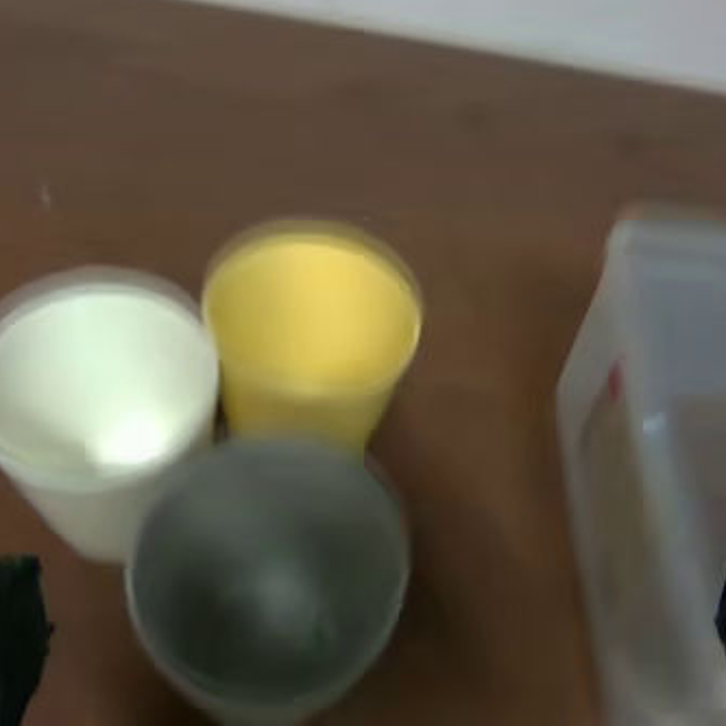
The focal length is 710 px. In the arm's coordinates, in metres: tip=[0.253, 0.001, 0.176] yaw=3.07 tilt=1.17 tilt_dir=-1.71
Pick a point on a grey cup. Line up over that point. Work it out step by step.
Grey cup: pixel (267, 574)
Where the gripper would land: below the picture
Offset right in the picture ≈ -0.012 m
Offset up in the picture ≈ 0.071 m
Picture right, in the arm's axes = (cos(yaw), sin(yaw)) = (cos(3.07), sin(3.07)) = (-0.997, 0.072)
Picture up, in the arm's axes = (-sin(yaw), cos(yaw)) = (-0.072, -0.997)
Move = offset right × picture right + offset up × picture up = -0.012 × (-0.997, 0.072) + 0.071 × (-0.072, -0.997) = (0.007, -0.072) m
Goal = tip + move = (0.253, 0.001) + (0.007, -0.072) = (0.260, -0.071) m
Length of the move = √(0.007² + (-0.072)²) = 0.072 m
Already lined up (within 0.02 m)? 0.072 ≥ 0.02, so no
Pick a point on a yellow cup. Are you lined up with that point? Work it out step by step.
Yellow cup: pixel (310, 323)
Where the gripper would land: below the picture
Offset right in the picture ≈ -0.005 m
Offset up in the picture ≈ 0.164 m
Picture right, in the arm's axes = (cos(yaw), sin(yaw)) = (cos(3.07), sin(3.07)) = (-0.997, 0.072)
Picture up, in the arm's axes = (-sin(yaw), cos(yaw)) = (-0.072, -0.997)
Move = offset right × picture right + offset up × picture up = -0.005 × (-0.997, 0.072) + 0.164 × (-0.072, -0.997) = (-0.007, -0.164) m
Goal = tip + move = (0.253, 0.001) + (-0.007, -0.164) = (0.246, -0.163) m
Length of the move = √((-0.007)² + (-0.164)²) = 0.164 m
Lined up (within 0.02 m)? 0.164 ≥ 0.02, so no
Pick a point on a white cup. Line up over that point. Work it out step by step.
White cup: pixel (94, 389)
Where the gripper would land: below the picture
Offset right in the picture ≈ -0.084 m
Offset up in the picture ≈ 0.123 m
Picture right, in the arm's axes = (cos(yaw), sin(yaw)) = (cos(3.07), sin(3.07)) = (-0.997, 0.072)
Picture up, in the arm's axes = (-sin(yaw), cos(yaw)) = (-0.072, -0.997)
Move = offset right × picture right + offset up × picture up = -0.084 × (-0.997, 0.072) + 0.123 × (-0.072, -0.997) = (0.075, -0.129) m
Goal = tip + move = (0.253, 0.001) + (0.075, -0.129) = (0.328, -0.128) m
Length of the move = √(0.075² + (-0.129)²) = 0.149 m
Already lined up (within 0.02 m)? 0.149 ≥ 0.02, so no
